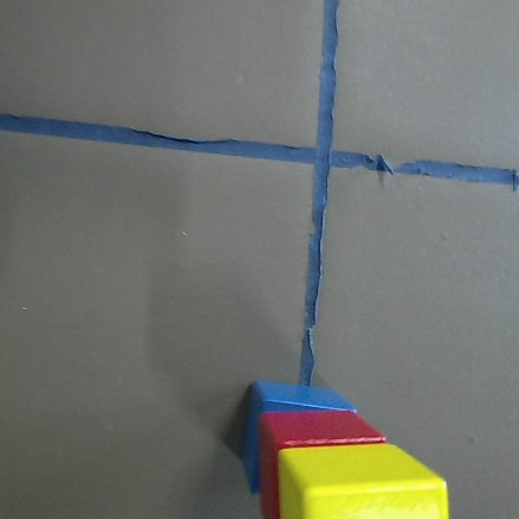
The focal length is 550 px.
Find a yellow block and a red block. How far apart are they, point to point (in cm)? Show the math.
Yellow block: at (341, 487), depth ≈ 19.2 cm
Red block: at (285, 430), depth ≈ 24.5 cm
Difference in the image plane ≈ 1.6 cm
Depth difference = 24.5 − 19.2 = 5.3 cm
Straight-line distance = √(difference in the image plane² + depth difference²) = √(1.6² + 5.3²) = 5.5 cm
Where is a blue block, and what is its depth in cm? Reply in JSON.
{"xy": [269, 395], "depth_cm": 29.0}
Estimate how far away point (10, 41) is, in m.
0.324
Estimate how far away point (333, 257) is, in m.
0.338
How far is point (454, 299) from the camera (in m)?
0.345
